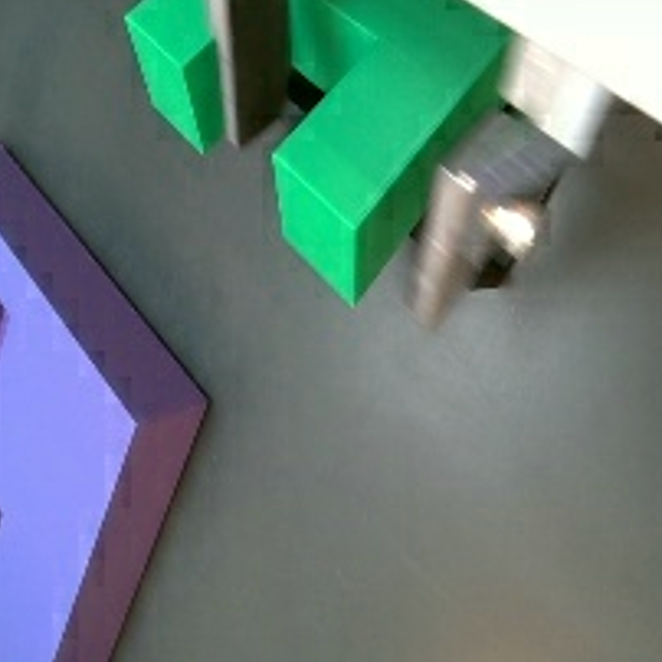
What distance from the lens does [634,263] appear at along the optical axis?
18.5 cm

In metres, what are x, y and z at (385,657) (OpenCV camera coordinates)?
(0.024, 0.110, 0.235)

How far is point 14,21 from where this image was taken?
0.337 metres

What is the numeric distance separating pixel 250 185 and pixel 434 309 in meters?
0.145

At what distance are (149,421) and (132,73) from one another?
0.158 m

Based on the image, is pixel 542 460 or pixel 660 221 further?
pixel 542 460

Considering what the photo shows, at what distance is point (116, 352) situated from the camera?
0.824ft

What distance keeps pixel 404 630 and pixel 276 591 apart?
0.066 m

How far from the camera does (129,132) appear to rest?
0.291 metres

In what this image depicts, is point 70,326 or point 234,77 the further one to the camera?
point 70,326

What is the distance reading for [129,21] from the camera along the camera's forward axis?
0.530 feet

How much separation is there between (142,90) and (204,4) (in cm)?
14.2

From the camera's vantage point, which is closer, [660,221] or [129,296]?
[660,221]

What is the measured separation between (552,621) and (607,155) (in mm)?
133

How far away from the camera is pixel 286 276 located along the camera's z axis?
0.249 meters

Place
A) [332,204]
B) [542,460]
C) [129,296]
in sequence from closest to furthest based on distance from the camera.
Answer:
[332,204] → [542,460] → [129,296]

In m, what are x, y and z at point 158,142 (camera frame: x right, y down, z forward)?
(-0.097, -0.080, 0.282)

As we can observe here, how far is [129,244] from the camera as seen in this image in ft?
0.968

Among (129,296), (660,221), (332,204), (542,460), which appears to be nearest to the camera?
(332,204)

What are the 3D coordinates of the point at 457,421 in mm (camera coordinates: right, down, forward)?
(52, 28, 216)

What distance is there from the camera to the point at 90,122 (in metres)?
0.306

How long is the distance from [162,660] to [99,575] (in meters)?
0.067

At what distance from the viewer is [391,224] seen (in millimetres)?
149
